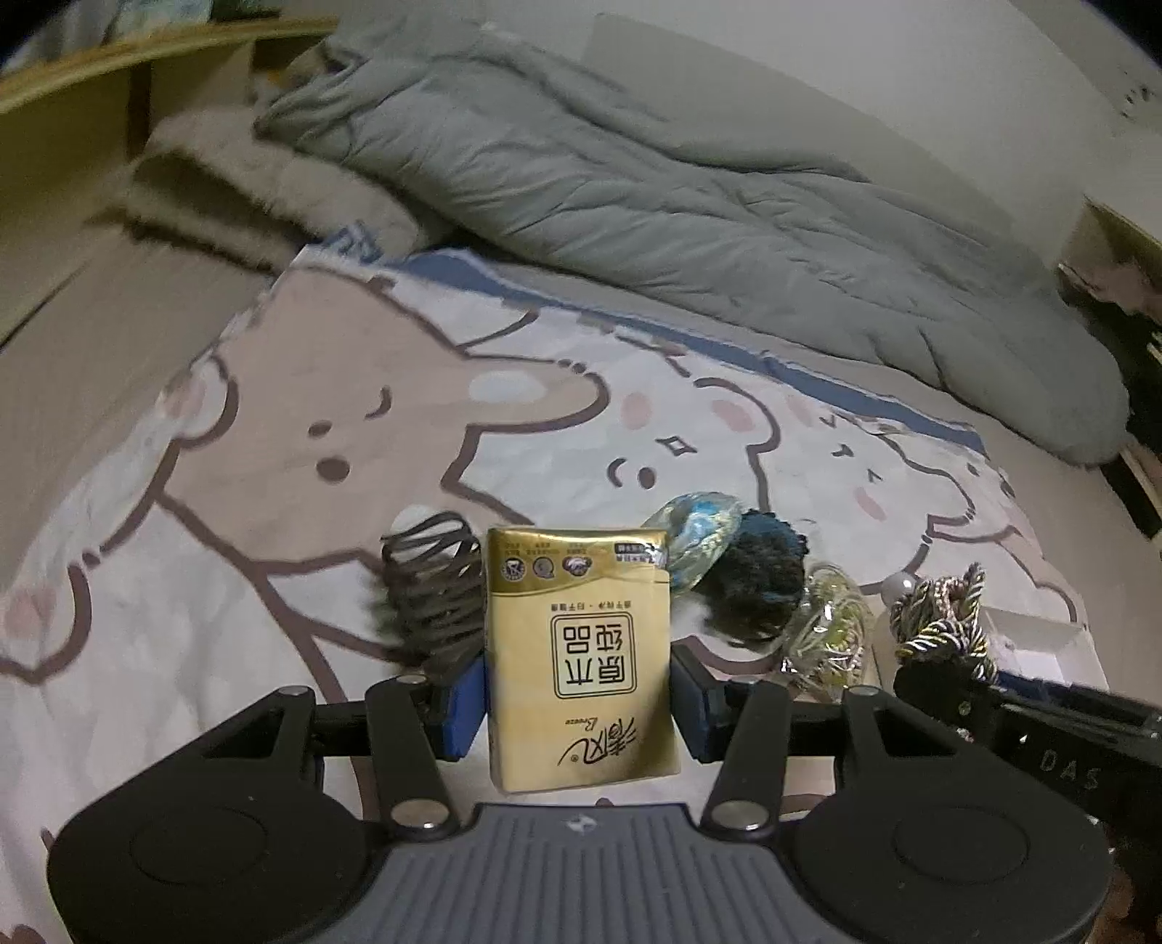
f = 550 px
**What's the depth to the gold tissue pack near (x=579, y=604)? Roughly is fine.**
Maybe 13 centimeters.

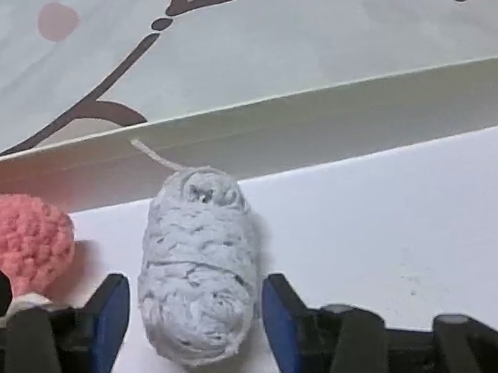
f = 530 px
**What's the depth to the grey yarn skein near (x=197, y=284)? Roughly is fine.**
Maybe 19 centimeters.

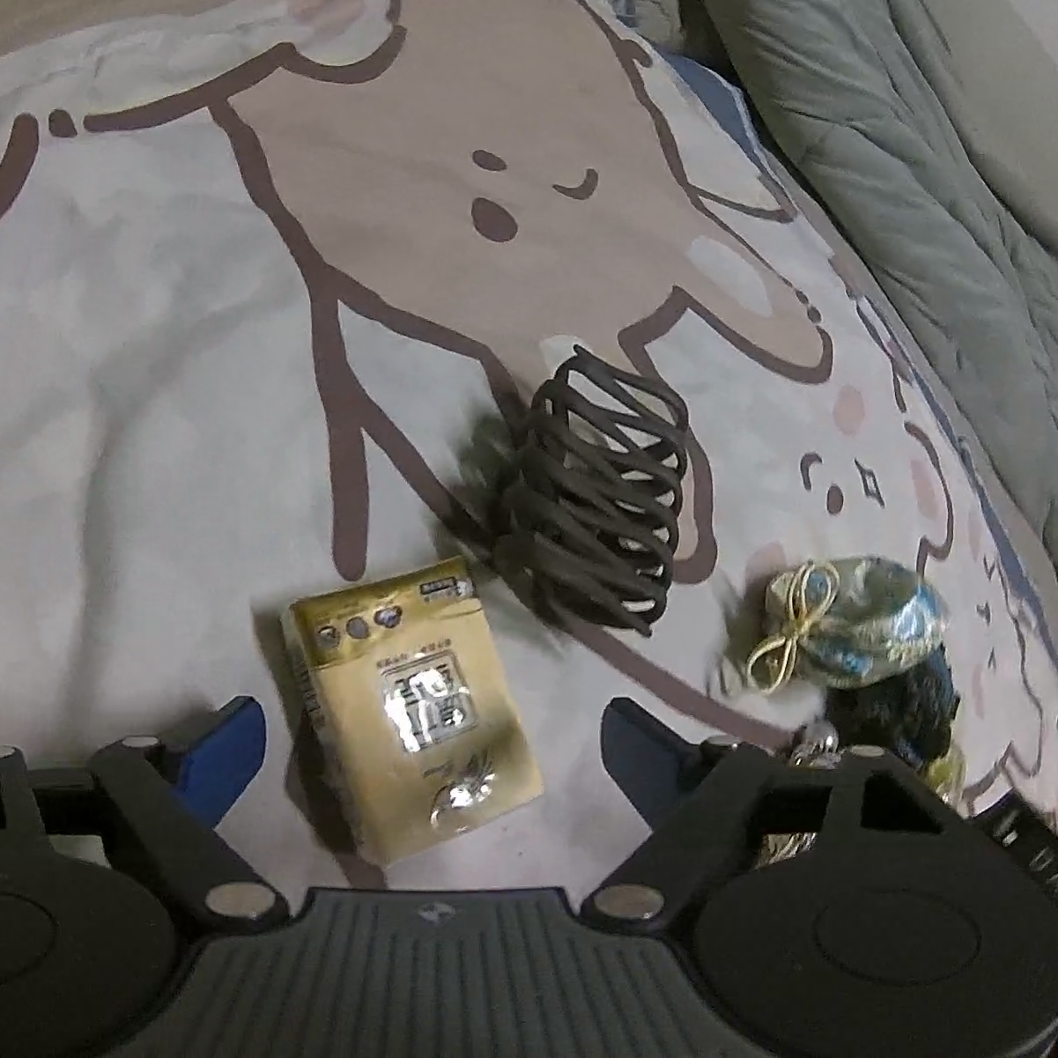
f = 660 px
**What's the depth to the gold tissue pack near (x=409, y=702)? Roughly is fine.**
Maybe 17 centimeters.

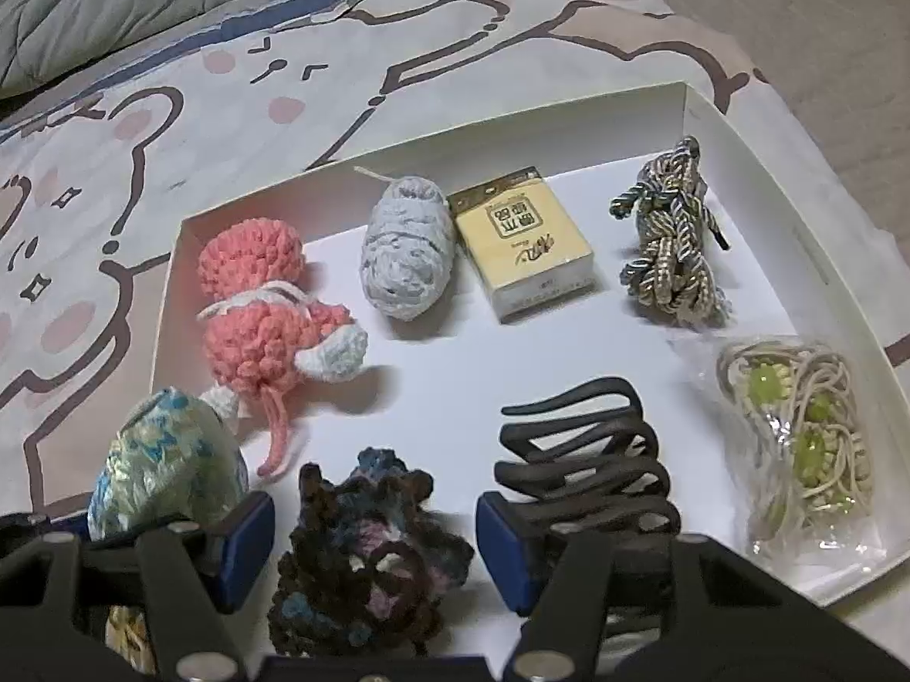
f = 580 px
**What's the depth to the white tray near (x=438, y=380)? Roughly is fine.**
Maybe 28 centimeters.

